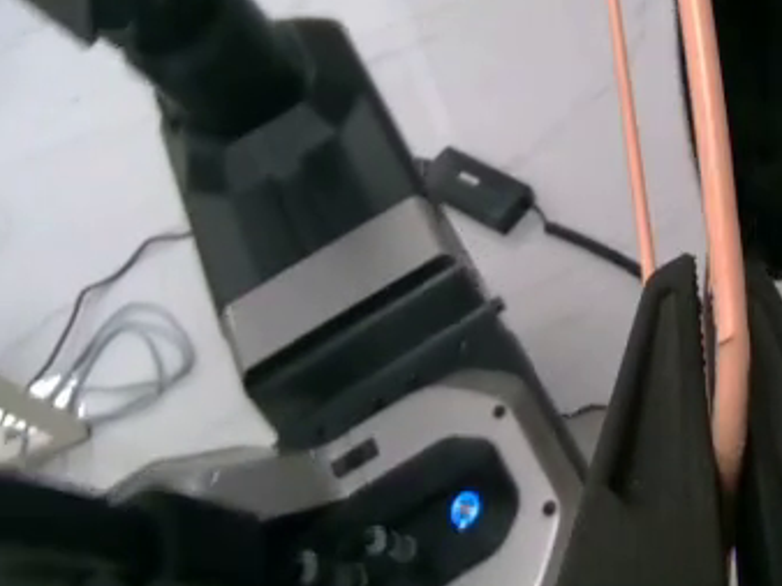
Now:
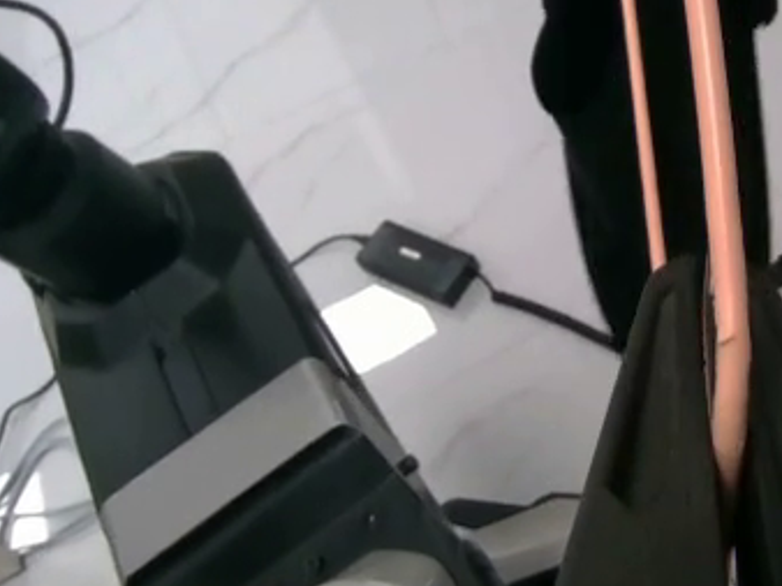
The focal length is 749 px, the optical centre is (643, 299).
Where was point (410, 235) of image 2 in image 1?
[471, 162]
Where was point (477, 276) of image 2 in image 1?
[532, 207]
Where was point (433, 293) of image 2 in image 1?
[488, 219]
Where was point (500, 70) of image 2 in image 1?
[565, 18]
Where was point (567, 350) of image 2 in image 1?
[613, 284]
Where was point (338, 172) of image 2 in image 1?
[405, 99]
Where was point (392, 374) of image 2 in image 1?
hidden
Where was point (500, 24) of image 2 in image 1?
out of view
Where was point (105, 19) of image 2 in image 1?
out of view
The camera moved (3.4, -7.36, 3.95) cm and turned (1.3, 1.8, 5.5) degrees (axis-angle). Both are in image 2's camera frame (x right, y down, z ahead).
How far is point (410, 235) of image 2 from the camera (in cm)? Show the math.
In image 1: (471, 162)
Lens distortion: small
With the camera's turn undone = (471, 162) rotated by (-1.3, -1.8, -5.5) degrees = (435, 197)
Disparity in y = 197 − 235 = -38 px
Pixels from centre = 197 − 299 = -102 px
Depth = (focal length × move down − pixels from centre × move ahead) ÷ disparity = (749 × (-7.36) − (-102) × 3.95) ÷ (-38) = (-5512.64 − (-402.9)) ÷ (-38) = -5109.74 ÷ (-38) = 134.5 cm
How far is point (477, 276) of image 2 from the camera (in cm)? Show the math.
In image 1: (532, 207)
Lens distortion: small
With the camera's turn undone = (532, 207) rotated by (-1.3, -1.8, -5.5) degrees = (501, 236)
Disparity in y = 236 − 276 = -40 px
Pixels from centre = 236 − 299 = -63 px
Depth = (focal length × move down − pixels from centre × move ahead) ÷ disparity = (749 × (-7.36) − (-63) × 3.95) ÷ (-40) = (-5512.64 − (-248.85)) ÷ (-40) = -5263.79 ÷ (-40) = 131.6 cm
